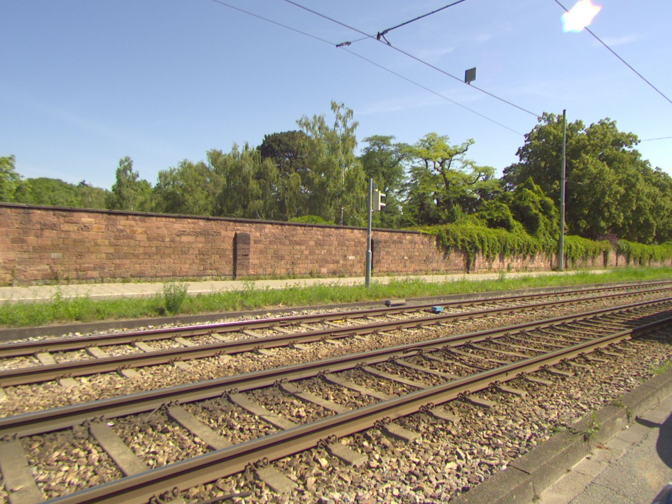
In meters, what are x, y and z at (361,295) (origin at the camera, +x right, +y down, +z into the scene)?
(0.65, 1.08, 11.93)

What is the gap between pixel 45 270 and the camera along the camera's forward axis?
11845mm

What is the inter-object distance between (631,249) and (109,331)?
2163 inches

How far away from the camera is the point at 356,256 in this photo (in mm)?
19721

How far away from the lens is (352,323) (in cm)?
943

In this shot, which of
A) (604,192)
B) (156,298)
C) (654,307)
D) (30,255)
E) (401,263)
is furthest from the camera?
(604,192)

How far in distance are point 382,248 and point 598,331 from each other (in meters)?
12.2

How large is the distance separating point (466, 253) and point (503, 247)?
3.88 meters

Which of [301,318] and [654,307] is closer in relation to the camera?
[301,318]

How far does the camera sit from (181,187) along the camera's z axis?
62.0 metres

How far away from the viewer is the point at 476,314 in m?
10.8

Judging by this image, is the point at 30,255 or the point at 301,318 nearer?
the point at 301,318

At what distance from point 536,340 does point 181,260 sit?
10.6 meters

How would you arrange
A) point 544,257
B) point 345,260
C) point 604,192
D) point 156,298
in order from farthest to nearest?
point 604,192
point 544,257
point 345,260
point 156,298

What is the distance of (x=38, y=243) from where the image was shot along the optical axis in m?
11.7

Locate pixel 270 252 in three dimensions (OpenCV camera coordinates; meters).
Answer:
(-2.41, 0.02, 16.76)

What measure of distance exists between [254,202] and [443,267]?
89.9 ft

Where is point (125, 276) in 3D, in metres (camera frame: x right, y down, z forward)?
(-6.20, 0.71, 13.21)

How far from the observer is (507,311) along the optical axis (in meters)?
11.8

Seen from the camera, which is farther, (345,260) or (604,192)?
(604,192)

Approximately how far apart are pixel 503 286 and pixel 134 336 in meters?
13.4

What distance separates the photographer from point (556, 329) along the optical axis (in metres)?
9.50

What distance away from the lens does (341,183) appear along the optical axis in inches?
1694
